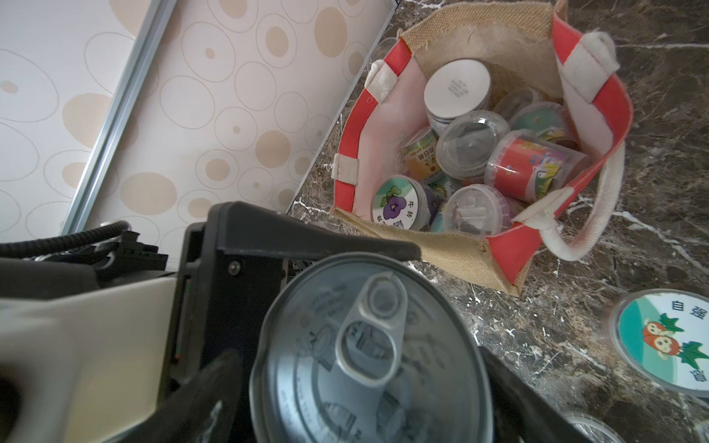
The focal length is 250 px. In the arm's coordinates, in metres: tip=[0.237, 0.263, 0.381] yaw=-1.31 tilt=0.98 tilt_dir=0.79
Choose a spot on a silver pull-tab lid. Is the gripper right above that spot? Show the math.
Silver pull-tab lid: pixel (367, 360)
Where the gripper would land: (503, 327)
Gap right in the image: about 0.016 m (measured in the arm's xy plane; from this camera angle, the point appears left of the landing spot)
Gap up in the image: about 0.003 m
Image right, in the arm's axes = (cos(yaw), sin(yaw)) = (cos(-1.31), sin(-1.31)) = (0.258, -0.966)
Image up, in the arm's axes = (-sin(yaw), cos(yaw)) = (0.966, 0.258)
Move = gap right * image right + gap up * image up = 0.016 * (0.258, -0.966) + 0.003 * (0.966, 0.258) = (0.007, -0.015) m
Goal = tip + move = (0.237, 0.263) + (0.007, -0.015) = (0.244, 0.248) m
Distance to move = sqrt(0.007^2 + (-0.015)^2) = 0.017 m
Lined up (within 0.02 m)? 0.017 < 0.02, so yes
